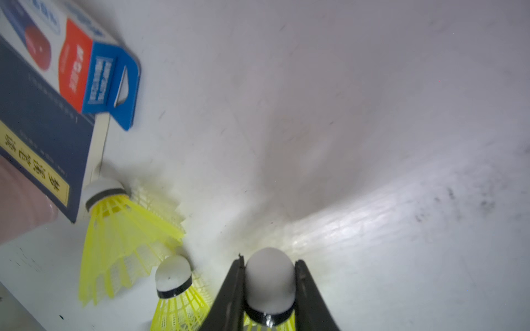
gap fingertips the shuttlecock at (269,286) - 0.020 m.
